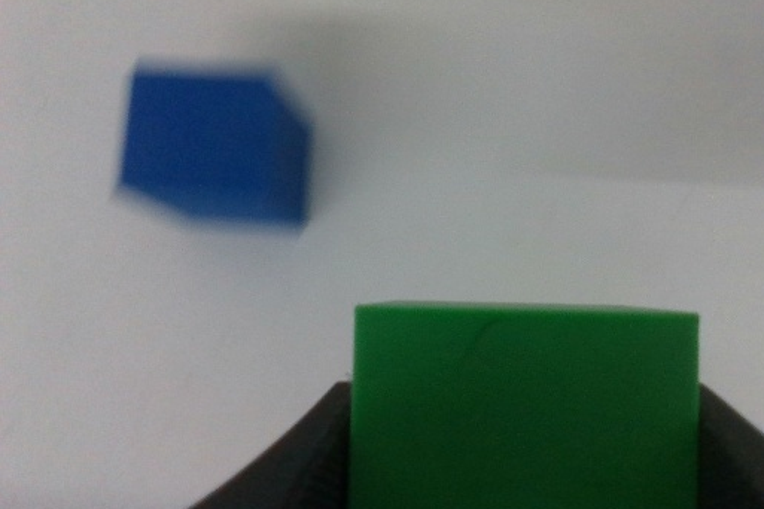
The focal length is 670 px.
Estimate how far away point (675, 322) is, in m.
0.10
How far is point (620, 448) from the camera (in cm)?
9.9
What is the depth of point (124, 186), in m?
0.21
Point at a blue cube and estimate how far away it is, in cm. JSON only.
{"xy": [218, 133], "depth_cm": 21.4}
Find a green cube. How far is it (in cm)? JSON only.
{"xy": [526, 401], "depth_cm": 9.9}
